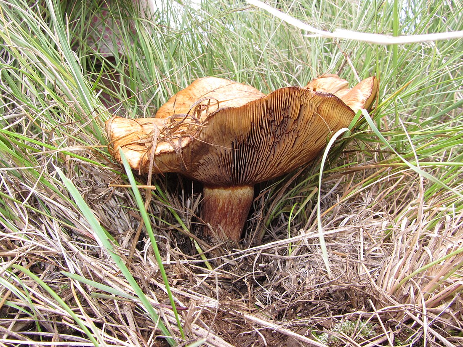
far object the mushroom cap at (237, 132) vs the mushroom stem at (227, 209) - The mushroom stem
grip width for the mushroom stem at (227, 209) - 3 cm
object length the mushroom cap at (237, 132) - 15 cm
